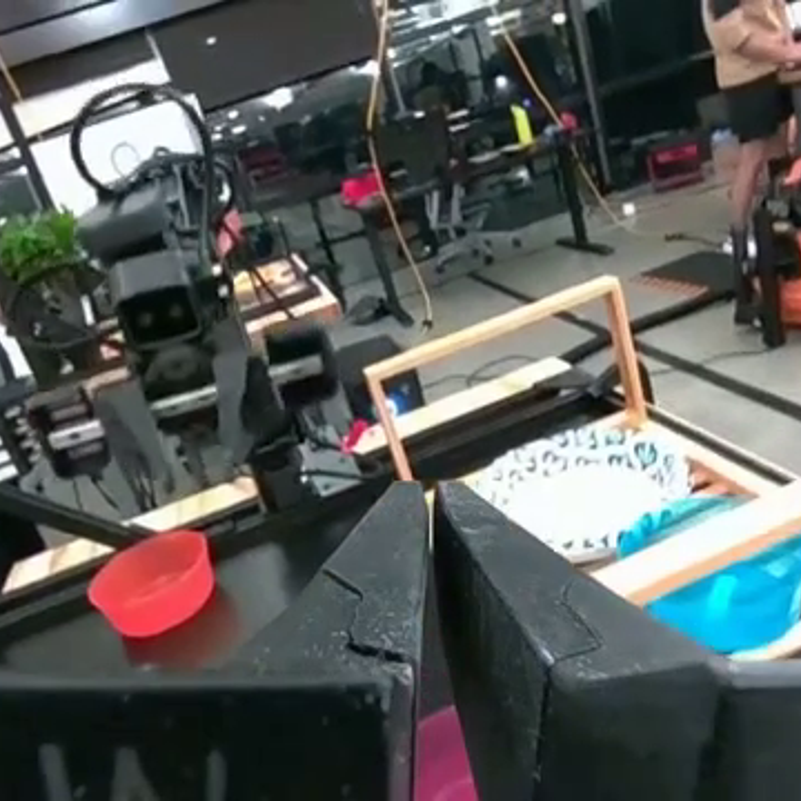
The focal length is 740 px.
What's the actual width across the small red plastic bowl seen at (x=150, y=588) in m? Leave out the unit.
0.103
What depth would a depth sensor at the camera report for the blue bowl seen at (x=735, y=610) in m? Leave out the unit.
0.414
